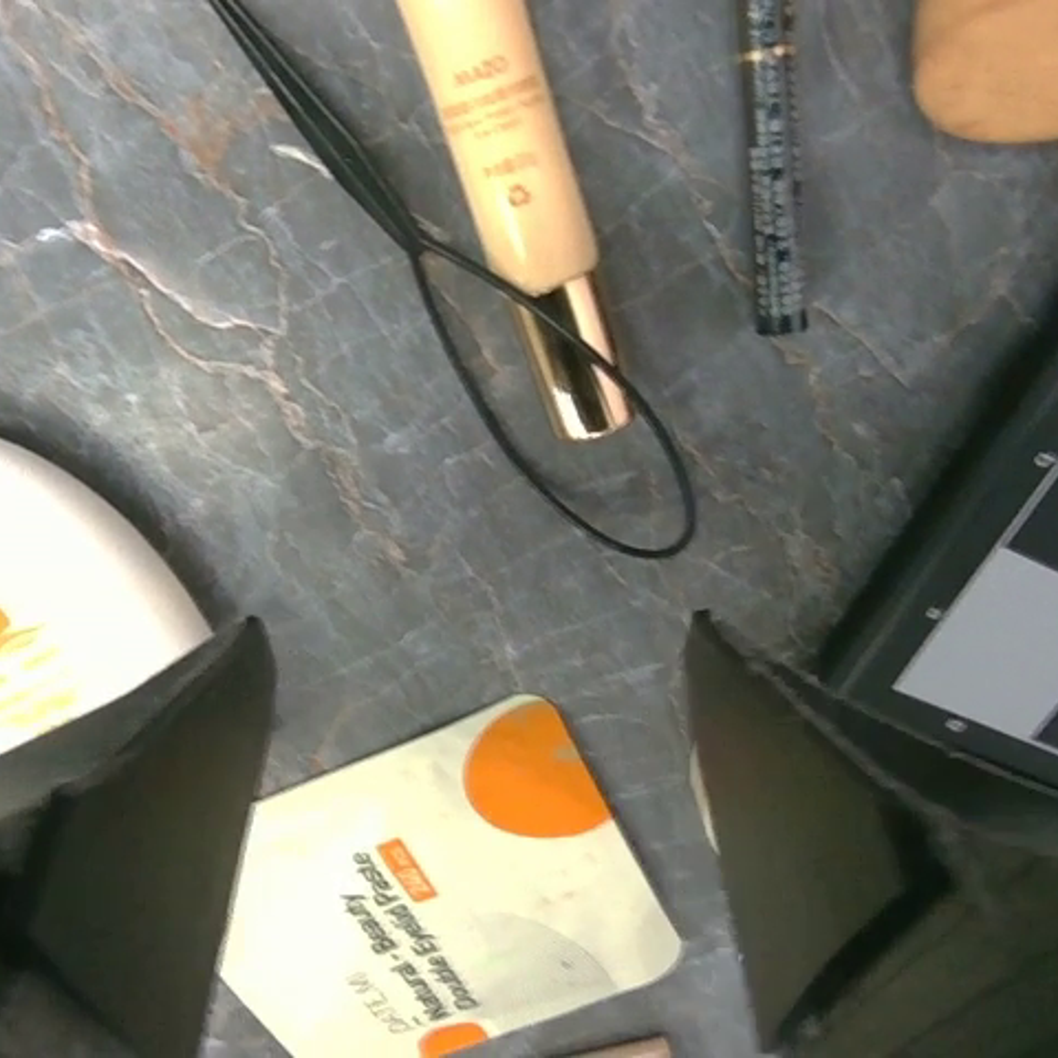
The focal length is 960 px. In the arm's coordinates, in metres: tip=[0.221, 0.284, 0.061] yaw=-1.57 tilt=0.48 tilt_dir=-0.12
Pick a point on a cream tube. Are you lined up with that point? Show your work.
Cream tube: pixel (521, 122)
Spot straight below the gripper: (463, 510)
Offset right in the picture ≈ 0.009 m
Offset up in the picture ≈ 0.074 m
Picture right, in the arm's axes = (cos(yaw), sin(yaw)) = (cos(-1.57), sin(-1.57)) = (0.001, -1.000)
Picture up, in the arm's axes = (-sin(yaw), cos(yaw)) = (1.000, 0.001)
Move = offset right · picture right + offset up · picture up = 0.009 · (0.001, -1.000) + 0.074 · (1.000, 0.001) = (0.074, -0.009) m
Target = tip + move = (0.221, 0.284) + (0.074, -0.009) = (0.295, 0.275) m
Distance to move = √(0.074² + (-0.009)²) = 0.075 m
Lined up (within 0.02 m)? 0.075 ≥ 0.02, so no
